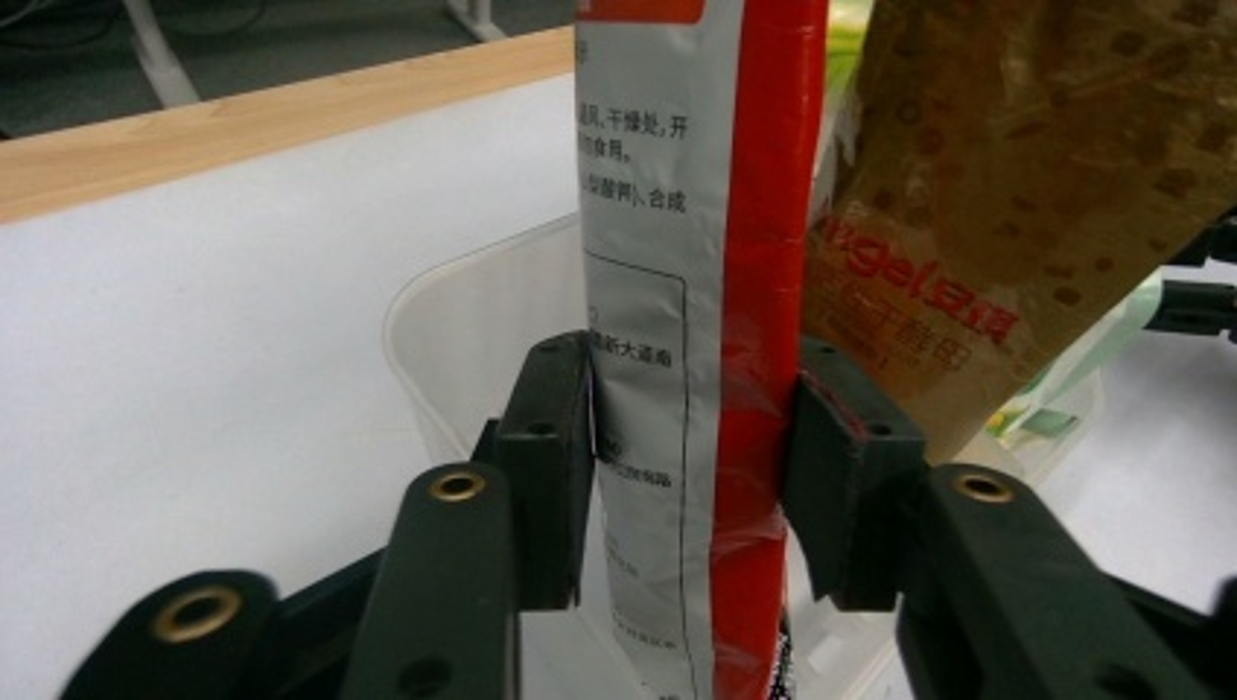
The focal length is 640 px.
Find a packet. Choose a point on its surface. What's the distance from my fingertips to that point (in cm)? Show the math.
Where the fingertips would meet: at (672, 392), depth ≈ 11.4 cm
Packet: at (698, 68), depth ≈ 7.5 cm
Forward = object depth - fingertip depth = 7.5 - 11.4 = -3.9 cm
Right of the fingertips ≈ 0.0 cm
Down from the fingertips ≈ -4.1 cm
Distance = √(forward² + right² + down²) = √((-3.9)² + 0.0² + (-4.1)²) = 5.7 cm
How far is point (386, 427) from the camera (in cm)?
23.4
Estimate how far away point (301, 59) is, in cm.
149.8
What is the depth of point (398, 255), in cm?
28.7
